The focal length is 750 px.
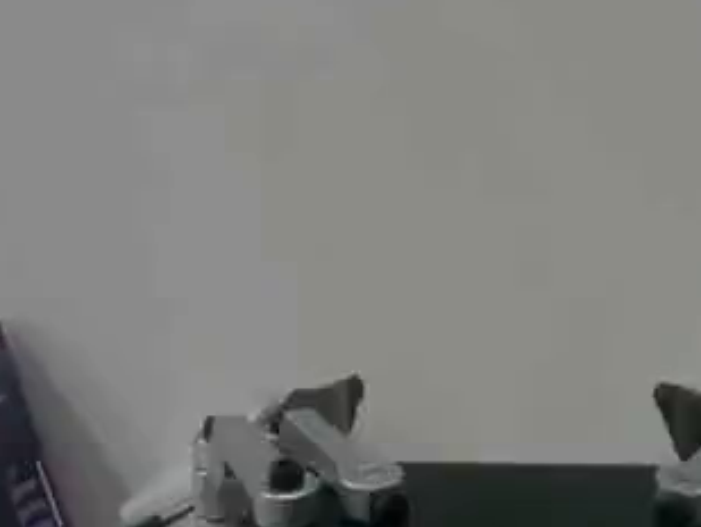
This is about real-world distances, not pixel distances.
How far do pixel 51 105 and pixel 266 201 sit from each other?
254mm

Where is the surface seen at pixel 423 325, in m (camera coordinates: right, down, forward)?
(0.074, 0.061, 0.750)

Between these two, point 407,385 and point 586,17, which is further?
point 407,385

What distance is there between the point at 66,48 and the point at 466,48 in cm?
41.7

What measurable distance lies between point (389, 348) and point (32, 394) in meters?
0.411

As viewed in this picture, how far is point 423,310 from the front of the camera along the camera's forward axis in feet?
2.450

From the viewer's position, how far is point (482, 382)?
0.742m

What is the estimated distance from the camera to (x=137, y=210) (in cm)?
82.5

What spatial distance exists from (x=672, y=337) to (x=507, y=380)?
16.6 centimetres

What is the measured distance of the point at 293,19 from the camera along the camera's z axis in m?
0.733

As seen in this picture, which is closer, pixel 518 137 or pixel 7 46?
pixel 518 137

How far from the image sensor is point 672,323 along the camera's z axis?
2.207ft

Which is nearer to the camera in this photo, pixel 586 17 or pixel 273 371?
pixel 586 17

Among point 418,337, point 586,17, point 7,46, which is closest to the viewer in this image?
point 586,17

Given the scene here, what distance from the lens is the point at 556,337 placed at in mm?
710

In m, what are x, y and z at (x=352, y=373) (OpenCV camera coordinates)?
(0.006, 0.111, 0.783)

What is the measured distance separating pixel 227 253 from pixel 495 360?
0.294 meters

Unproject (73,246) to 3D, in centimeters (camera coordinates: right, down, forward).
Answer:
(-28.8, -2.0, 85.6)

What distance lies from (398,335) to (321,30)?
0.307 meters

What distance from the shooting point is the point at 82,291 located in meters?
0.863

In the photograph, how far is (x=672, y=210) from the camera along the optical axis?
0.653 meters

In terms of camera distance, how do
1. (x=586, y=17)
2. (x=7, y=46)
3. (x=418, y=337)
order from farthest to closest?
(x=7, y=46) > (x=418, y=337) > (x=586, y=17)

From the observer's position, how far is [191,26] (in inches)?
30.21
